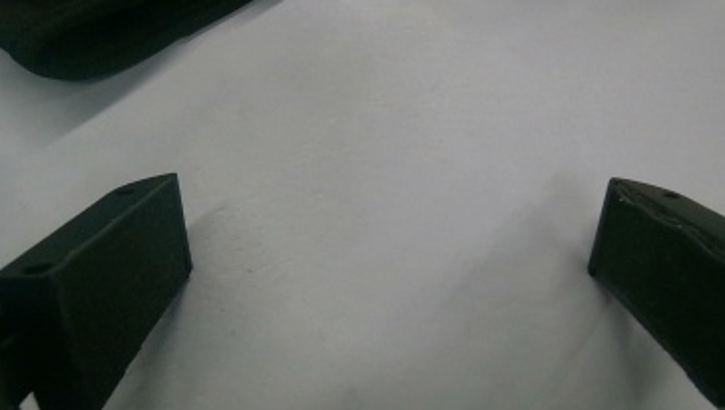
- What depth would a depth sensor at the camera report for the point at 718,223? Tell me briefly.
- I'd say 6.5cm.
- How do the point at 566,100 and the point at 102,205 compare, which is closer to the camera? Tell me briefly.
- the point at 102,205
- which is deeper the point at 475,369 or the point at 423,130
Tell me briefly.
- The point at 423,130 lies farther out.
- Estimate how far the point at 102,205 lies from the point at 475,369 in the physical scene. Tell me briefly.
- About 7.7cm apart.
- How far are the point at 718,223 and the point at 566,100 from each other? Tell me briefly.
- Best guess: 6.3cm.
